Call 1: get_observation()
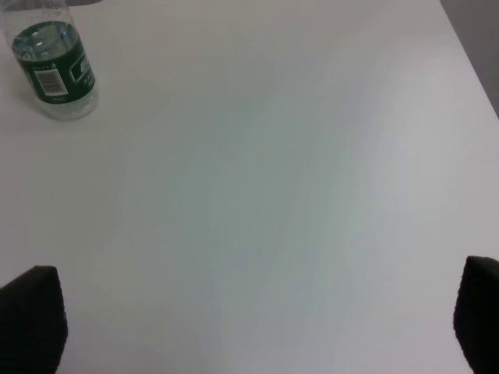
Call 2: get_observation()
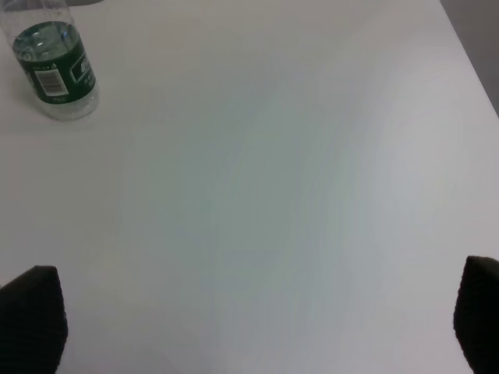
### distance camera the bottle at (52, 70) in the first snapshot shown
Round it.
40cm.

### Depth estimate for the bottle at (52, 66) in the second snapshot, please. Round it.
40cm.

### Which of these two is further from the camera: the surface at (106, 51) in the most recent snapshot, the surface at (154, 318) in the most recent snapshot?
The surface at (106, 51) in the most recent snapshot.

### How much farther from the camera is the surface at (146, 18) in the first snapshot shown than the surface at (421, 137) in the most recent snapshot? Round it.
13cm.

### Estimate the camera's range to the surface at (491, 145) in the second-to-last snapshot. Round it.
42cm.

